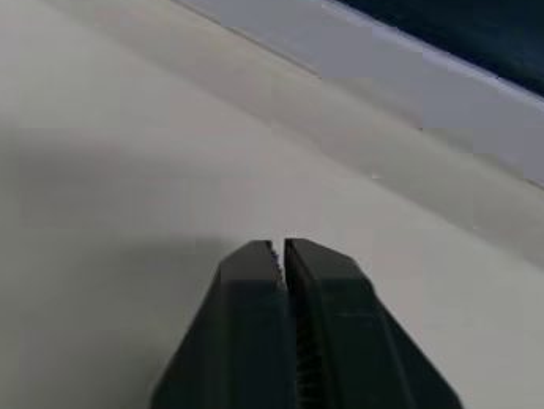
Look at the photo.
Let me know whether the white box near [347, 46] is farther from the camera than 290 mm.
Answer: nope
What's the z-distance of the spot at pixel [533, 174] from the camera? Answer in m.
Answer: Estimated at 0.150 m.
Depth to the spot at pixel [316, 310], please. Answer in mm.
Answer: The spot at pixel [316, 310] sits about 72 mm away.
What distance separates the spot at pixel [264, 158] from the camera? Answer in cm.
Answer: 14.1 cm or so.
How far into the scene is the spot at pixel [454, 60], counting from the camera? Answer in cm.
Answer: Roughly 14.2 cm.
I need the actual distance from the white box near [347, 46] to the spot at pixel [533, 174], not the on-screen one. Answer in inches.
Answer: About 2.1 in, straight-line.
